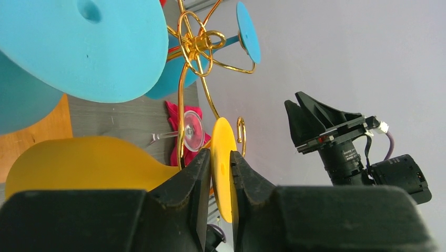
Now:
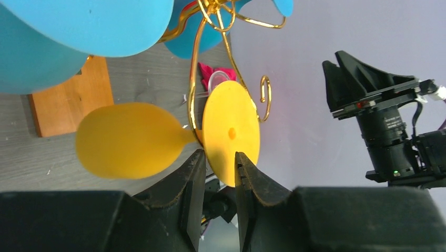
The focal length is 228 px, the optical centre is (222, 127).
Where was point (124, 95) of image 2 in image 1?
[86, 135]
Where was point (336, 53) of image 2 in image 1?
[296, 94]
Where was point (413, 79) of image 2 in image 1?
[361, 115]
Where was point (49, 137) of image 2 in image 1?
out of view
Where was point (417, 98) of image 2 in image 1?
[366, 133]
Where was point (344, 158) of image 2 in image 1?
hidden
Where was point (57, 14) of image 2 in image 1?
[55, 59]
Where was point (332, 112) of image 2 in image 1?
[296, 147]
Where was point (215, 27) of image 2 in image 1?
[196, 72]
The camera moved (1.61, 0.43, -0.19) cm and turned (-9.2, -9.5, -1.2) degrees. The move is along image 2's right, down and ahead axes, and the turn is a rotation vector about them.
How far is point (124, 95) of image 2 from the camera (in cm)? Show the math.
In image 1: (86, 135)
Lens distortion: small
With the camera's turn undone = (86, 135) rotated by (9.2, 9.5, 1.2) degrees = (132, 97)
Shift in x = 132 − 124 = 8 px, too small to triangulate
Depth ≈ 46.1 cm
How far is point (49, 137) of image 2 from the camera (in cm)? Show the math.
In image 1: out of view, so can't triangulate
Depth ≈ 35.2 cm
